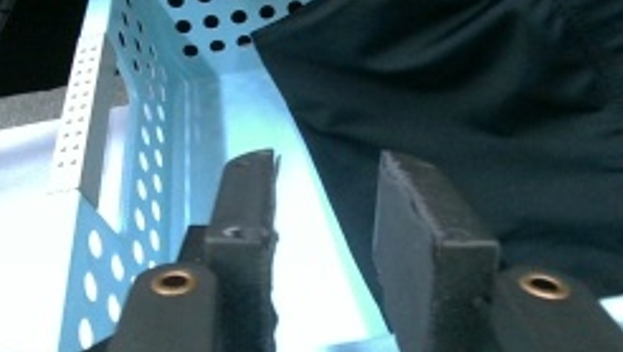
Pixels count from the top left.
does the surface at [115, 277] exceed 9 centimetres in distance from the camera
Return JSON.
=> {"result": true}
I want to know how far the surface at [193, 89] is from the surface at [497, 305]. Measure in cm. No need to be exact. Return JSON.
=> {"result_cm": 26}
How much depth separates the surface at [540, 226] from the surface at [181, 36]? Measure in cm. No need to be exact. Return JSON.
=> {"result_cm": 8}
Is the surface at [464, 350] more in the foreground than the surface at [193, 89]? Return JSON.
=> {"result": true}
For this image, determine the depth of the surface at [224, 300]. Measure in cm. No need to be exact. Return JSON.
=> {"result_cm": 7}
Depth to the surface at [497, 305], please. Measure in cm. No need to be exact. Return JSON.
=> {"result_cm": 7}
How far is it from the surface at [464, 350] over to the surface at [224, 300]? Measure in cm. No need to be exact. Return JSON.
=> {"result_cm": 3}
